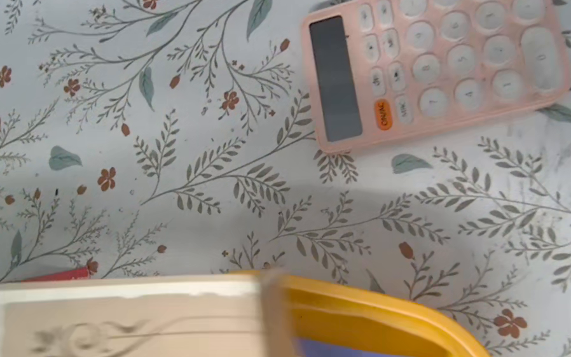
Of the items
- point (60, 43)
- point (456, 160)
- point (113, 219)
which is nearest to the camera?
point (456, 160)

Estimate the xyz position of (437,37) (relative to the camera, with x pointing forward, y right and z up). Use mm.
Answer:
(256, 88, 76)

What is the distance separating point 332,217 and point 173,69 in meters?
0.159

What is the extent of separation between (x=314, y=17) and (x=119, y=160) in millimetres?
170

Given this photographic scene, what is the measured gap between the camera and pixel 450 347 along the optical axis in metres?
0.200

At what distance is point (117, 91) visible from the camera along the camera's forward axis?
33.7cm

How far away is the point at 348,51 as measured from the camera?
268 millimetres

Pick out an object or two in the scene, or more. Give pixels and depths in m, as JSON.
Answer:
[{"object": "pink calculator", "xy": [433, 52], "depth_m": 0.254}]

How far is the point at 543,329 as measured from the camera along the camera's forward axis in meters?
0.220

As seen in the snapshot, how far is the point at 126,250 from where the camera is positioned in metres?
0.307

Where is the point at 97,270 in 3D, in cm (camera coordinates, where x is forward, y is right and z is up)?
(31.1, -13.7, -6.4)

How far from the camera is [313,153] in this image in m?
0.279

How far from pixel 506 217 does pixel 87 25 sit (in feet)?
1.103

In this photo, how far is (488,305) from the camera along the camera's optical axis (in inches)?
9.06

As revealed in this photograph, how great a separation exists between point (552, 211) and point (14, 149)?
1.279 feet

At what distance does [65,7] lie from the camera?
370 millimetres

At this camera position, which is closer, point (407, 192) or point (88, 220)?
point (407, 192)

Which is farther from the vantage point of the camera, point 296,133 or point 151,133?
point 151,133
